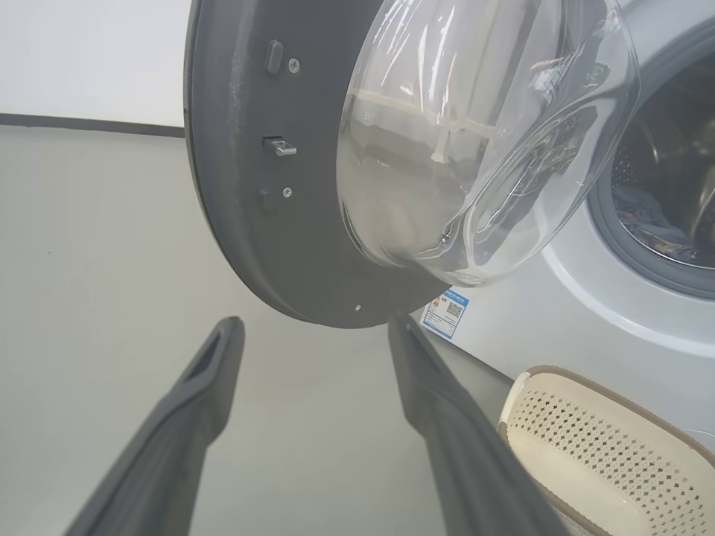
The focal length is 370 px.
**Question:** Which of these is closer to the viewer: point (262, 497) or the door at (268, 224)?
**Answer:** The door at (268, 224).

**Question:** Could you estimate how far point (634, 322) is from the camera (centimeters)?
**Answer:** 54.4 cm.

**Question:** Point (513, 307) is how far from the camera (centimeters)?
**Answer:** 62.7 cm.

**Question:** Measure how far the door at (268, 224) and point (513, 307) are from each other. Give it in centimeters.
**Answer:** 50.8 cm.

